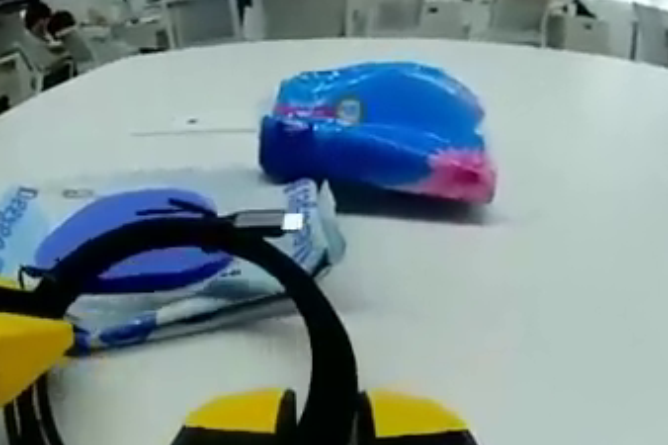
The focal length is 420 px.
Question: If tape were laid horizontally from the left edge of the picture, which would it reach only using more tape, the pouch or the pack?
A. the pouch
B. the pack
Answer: A. the pouch

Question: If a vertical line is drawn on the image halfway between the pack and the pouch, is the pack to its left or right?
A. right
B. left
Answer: B. left

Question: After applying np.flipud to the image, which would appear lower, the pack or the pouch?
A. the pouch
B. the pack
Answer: A. the pouch

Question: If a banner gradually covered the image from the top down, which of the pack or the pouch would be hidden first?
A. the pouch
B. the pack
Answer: A. the pouch

